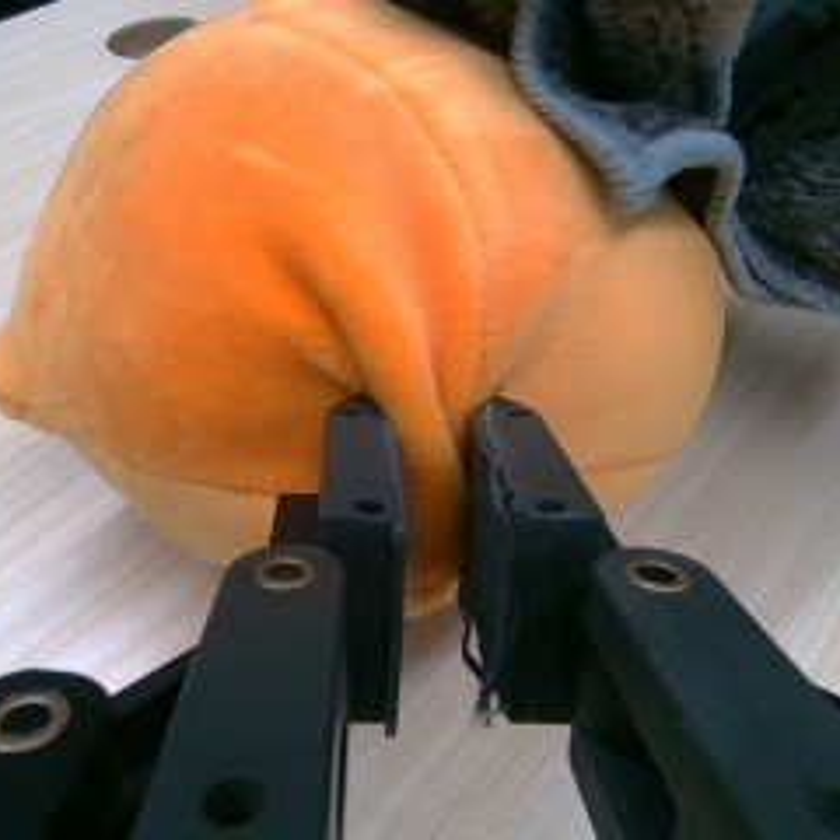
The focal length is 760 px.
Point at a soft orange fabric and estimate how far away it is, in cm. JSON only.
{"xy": [330, 232], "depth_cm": 10.1}
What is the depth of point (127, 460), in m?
0.136
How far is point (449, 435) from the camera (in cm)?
10.2
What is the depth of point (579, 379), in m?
0.116
